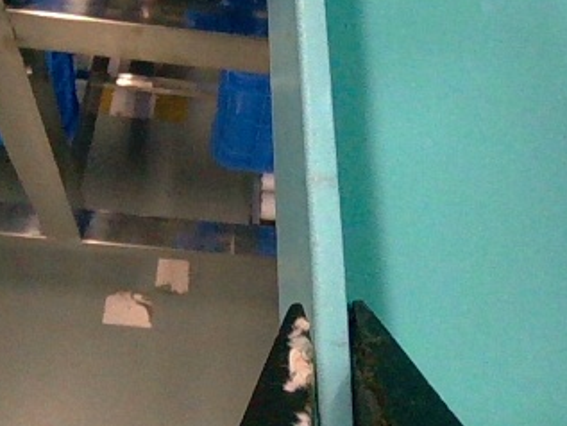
**Question:** Could you estimate how far the point at 45,110 is from the camera?
Options: 52.1 cm | 30.3 cm
**Answer:** 52.1 cm

**Question:** delta depth the point at 77,79 vs the point at 558,328?
Options: 63.5 cm | 33.2 cm | 121.5 cm
**Answer:** 63.5 cm

**Question:** I need to know which of the point at 431,267 and the point at 356,425 is farther from the camera.
Options: the point at 431,267 | the point at 356,425
**Answer:** the point at 431,267

**Question:** Check: the point at 414,285 nearer than 31 cm to camera?
Options: Yes | No
**Answer:** Yes

